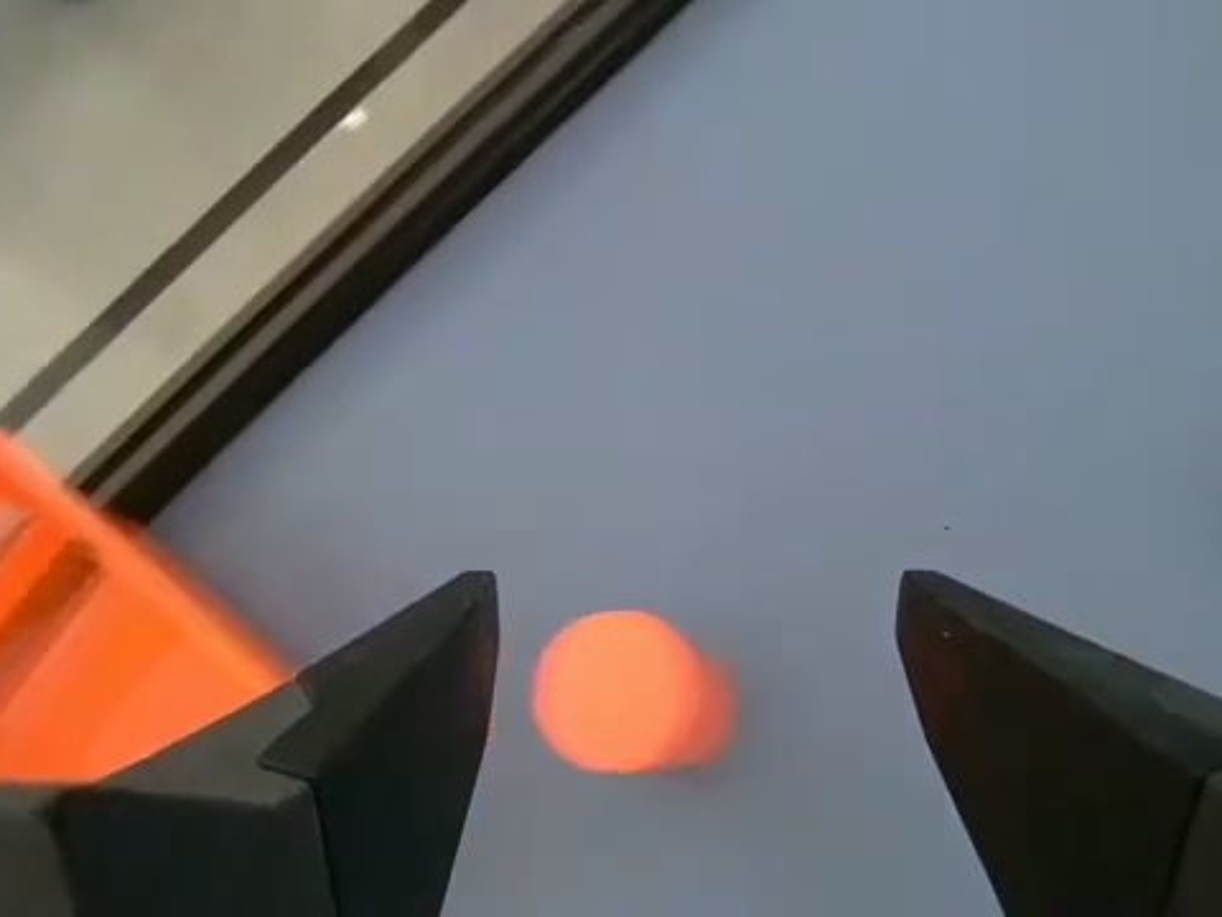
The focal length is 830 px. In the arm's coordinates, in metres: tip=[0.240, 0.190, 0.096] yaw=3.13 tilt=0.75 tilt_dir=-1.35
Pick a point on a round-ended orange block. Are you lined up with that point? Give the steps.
Round-ended orange block: pixel (632, 691)
Spot straight below the gripper: (759, 692)
Offset right in the image ~ -0.020 m
Offset up in the image ~ -0.005 m
Image right, in the arm's axes = (cos(yaw), sin(yaw)) = (cos(3.13), sin(3.13)) = (-1.000, 0.012)
Image up, in the arm's axes = (-sin(yaw), cos(yaw)) = (-0.012, -1.000)
Move = offset right * image right + offset up * image up = -0.020 * (-1.000, 0.012) + (-0.005) * (-0.012, -1.000) = (0.020, 0.005) m
New position = tip + move = (0.240, 0.190) + (0.020, 0.005) = (0.260, 0.195) m
Length of the move = sqrt(0.020**2 + 0.005**2) = 0.021 m
Lined up (within 0.02 m)? 0.021 >= 0.02, so no
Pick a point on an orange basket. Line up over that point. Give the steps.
Orange basket: pixel (21, 653)
Spot straight below the gripper: (759, 692)
Offset right in the image ~ -0.218 m
Offset up in the image ~ 0.016 m
Image right, in the arm's axes = (cos(yaw), sin(yaw)) = (cos(3.13), sin(3.13)) = (-1.000, 0.012)
Image up, in the arm's axes = (-sin(yaw), cos(yaw)) = (-0.012, -1.000)
Move = offset right * image right + offset up * image up = -0.218 * (-1.000, 0.012) + 0.016 * (-0.012, -1.000) = (0.218, -0.019) m
New position = tip + move = (0.240, 0.190) + (0.218, -0.019) = (0.458, 0.171) m
Length of the move = sqrt(0.218**2 + (-0.019)**2) = 0.219 m
Already lined up (within 0.02 m)? 0.219 >= 0.02, so no
